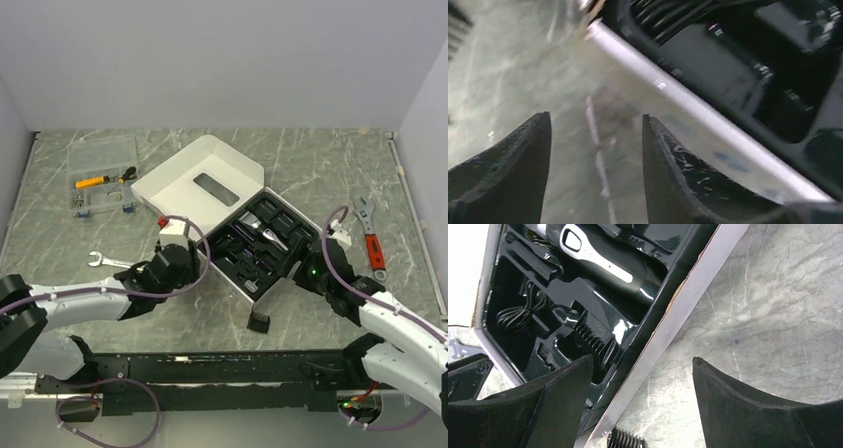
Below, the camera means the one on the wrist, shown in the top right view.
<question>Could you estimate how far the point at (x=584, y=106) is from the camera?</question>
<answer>20.2 cm</answer>
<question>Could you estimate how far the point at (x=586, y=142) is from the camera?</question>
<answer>20.2 cm</answer>
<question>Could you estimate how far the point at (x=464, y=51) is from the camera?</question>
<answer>18.5 cm</answer>
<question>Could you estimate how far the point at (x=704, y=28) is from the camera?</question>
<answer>16.9 cm</answer>
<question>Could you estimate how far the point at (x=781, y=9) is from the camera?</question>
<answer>18.3 cm</answer>
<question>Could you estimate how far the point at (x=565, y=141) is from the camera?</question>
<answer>19.8 cm</answer>
